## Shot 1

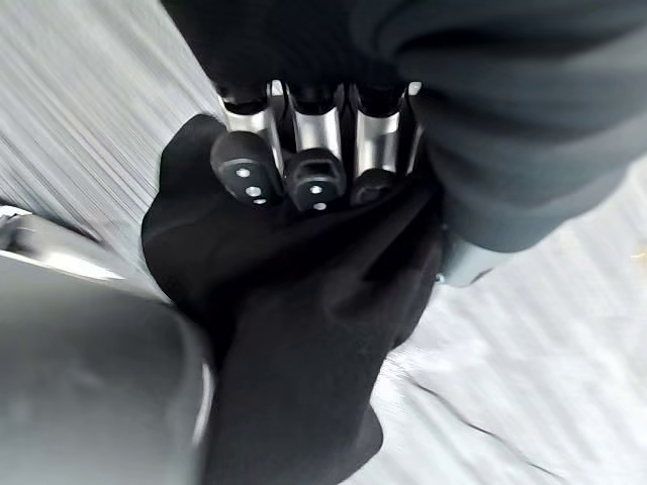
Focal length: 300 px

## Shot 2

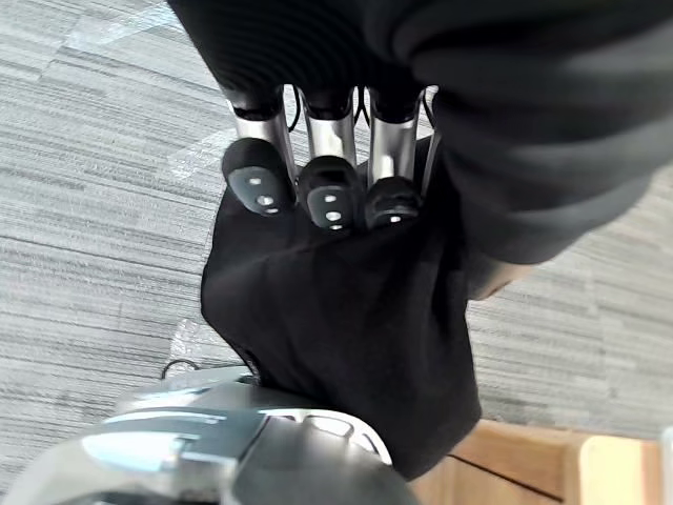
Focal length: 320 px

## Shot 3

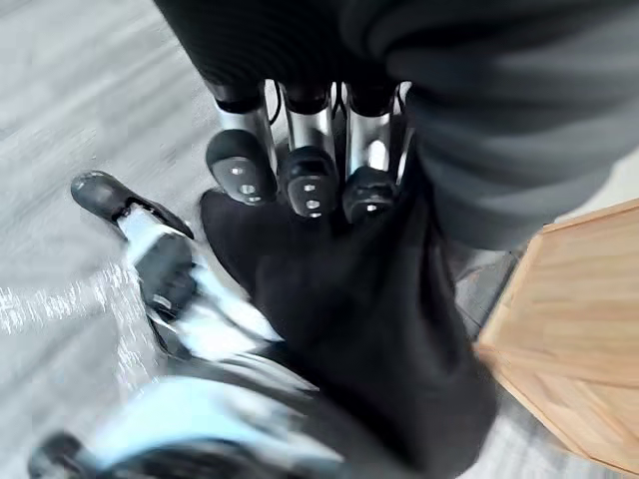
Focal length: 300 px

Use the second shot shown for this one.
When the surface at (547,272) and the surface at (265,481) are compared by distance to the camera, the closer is the surface at (265,481).
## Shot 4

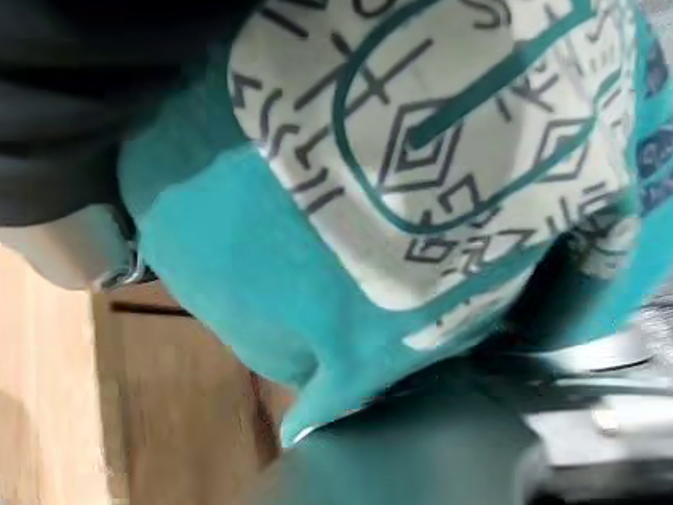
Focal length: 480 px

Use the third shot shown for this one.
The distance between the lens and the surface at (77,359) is 21 inches.
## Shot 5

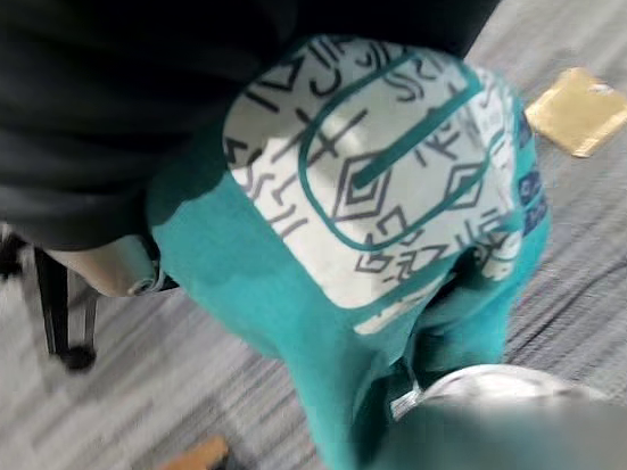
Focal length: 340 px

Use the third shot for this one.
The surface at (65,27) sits 26 inches from the camera.
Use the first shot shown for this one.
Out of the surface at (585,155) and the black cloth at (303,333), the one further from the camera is the black cloth at (303,333).
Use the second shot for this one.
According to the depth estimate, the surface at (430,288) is 4 inches from the camera.
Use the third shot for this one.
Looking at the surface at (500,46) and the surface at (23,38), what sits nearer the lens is the surface at (500,46).
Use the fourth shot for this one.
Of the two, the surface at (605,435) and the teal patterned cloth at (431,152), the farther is the surface at (605,435).
